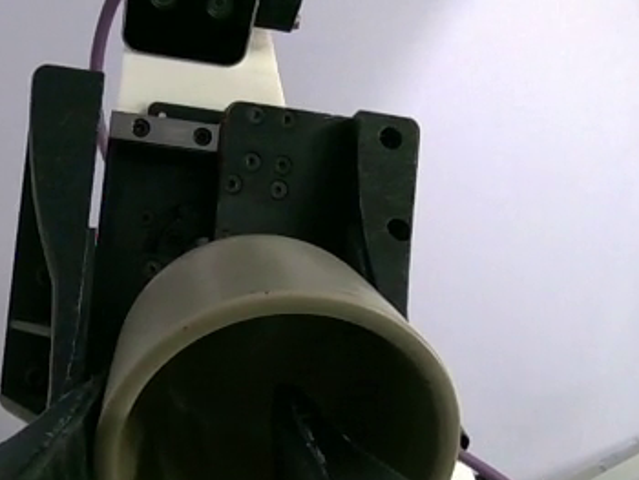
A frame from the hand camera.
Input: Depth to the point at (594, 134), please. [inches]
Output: 34.5 in, roughly.
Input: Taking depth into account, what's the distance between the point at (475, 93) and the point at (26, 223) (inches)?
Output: Just about 27.1 in.
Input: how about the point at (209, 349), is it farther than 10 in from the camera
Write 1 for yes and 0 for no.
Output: 0
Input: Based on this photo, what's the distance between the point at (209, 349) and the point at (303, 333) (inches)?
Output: It's about 0.8 in.
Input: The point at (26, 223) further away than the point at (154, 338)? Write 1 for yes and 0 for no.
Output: 1
